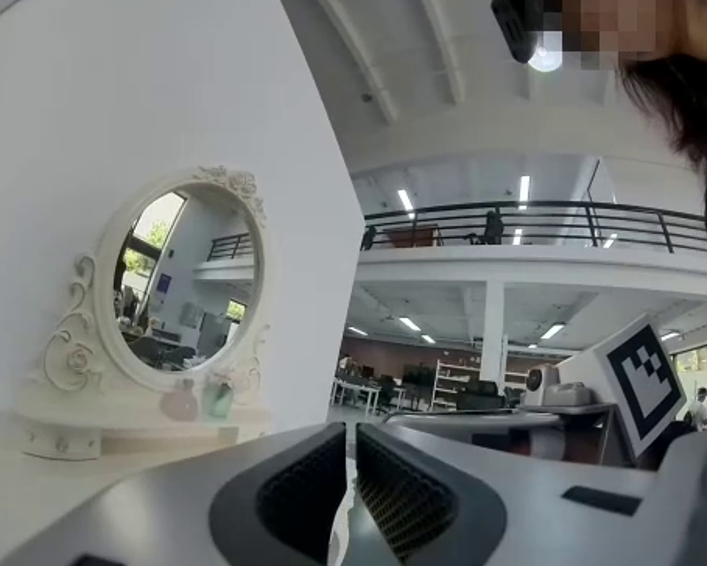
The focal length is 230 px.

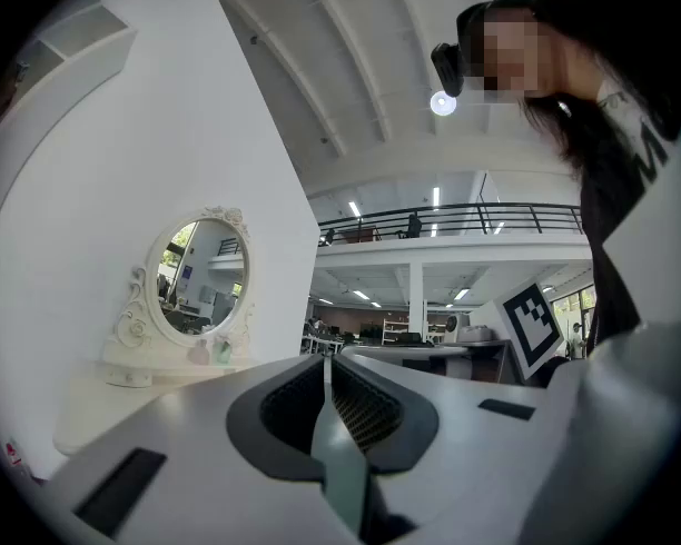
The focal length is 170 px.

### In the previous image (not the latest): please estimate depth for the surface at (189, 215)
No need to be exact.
0.6 metres

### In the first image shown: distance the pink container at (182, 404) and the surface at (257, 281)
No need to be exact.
0.5 metres

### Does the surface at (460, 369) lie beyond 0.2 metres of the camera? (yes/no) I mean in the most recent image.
No

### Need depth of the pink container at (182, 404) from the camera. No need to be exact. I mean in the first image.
0.5 metres

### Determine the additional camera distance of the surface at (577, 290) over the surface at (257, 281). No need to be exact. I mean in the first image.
1.5 metres

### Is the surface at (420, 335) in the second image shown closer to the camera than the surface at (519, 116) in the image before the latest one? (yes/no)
Yes

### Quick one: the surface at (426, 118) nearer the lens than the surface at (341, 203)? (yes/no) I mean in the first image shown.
No

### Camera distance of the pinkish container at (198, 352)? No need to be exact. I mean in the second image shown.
0.6 metres

